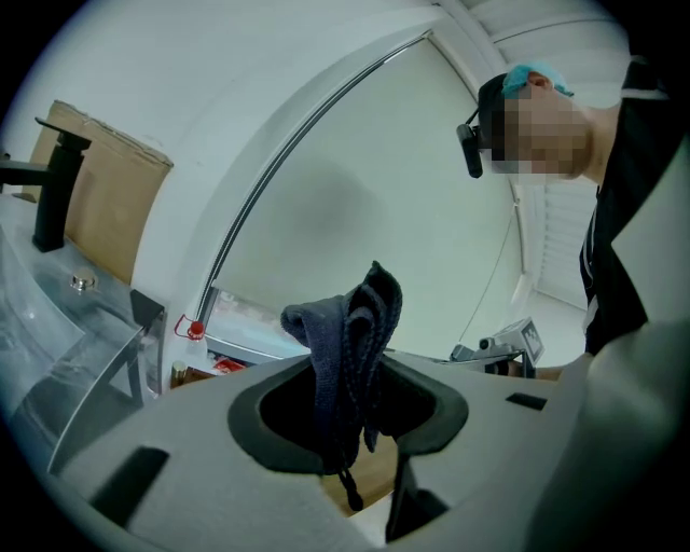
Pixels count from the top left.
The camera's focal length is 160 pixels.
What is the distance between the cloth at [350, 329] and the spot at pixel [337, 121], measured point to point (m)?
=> 0.636 m
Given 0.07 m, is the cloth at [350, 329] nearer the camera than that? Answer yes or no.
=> No
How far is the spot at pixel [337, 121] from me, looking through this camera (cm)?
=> 42.9 cm
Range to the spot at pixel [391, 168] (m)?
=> 0.553 m
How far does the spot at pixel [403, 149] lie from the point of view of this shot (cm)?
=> 55.3 cm
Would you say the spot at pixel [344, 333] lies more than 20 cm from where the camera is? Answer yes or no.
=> No
